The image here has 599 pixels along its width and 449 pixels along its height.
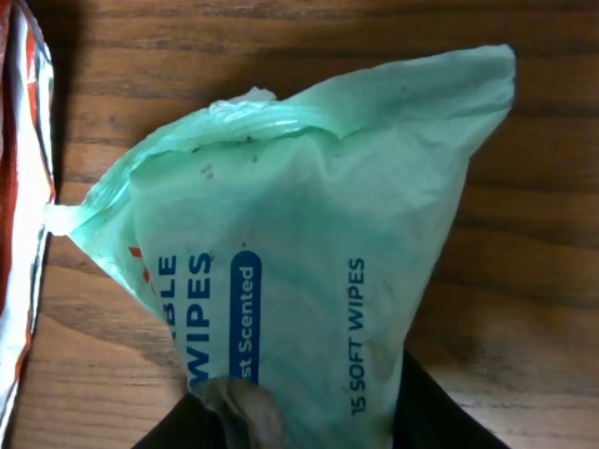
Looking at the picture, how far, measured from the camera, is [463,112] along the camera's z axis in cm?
7.2

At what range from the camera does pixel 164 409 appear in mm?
111

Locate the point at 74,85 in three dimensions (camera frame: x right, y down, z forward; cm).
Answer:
(-5.6, -3.5, 10.1)

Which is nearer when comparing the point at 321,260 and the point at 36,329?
the point at 321,260

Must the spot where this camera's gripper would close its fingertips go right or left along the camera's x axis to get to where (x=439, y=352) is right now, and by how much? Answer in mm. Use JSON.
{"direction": "right", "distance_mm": 32}

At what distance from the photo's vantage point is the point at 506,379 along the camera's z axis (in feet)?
0.304

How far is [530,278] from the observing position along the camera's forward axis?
88 millimetres

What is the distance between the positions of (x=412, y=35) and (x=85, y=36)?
3.05 inches

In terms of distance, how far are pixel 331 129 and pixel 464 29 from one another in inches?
1.49

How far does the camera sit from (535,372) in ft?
0.299

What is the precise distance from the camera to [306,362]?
6.6cm

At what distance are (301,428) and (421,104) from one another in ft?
0.195

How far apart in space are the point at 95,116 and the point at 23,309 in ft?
0.183

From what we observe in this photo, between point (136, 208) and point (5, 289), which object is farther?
point (5, 289)

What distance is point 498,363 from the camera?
0.092 metres

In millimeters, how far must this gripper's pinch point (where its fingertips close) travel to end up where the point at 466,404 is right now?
40

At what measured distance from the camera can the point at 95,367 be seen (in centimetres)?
11.3

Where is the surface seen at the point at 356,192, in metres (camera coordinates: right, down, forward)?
(0.010, -0.005, 0.070)

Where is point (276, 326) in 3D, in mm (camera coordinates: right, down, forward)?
(-4, 17, 67)

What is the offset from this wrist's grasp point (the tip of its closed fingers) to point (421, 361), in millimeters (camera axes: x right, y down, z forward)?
(28, -2, 1)

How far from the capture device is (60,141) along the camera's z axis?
0.341ft

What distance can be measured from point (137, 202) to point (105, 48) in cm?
4.8

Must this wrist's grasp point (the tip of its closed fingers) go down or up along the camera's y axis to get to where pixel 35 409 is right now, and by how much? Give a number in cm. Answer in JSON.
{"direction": "down", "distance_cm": 2.0}

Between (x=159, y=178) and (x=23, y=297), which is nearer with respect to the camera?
(x=159, y=178)

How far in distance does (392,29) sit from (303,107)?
0.100 feet
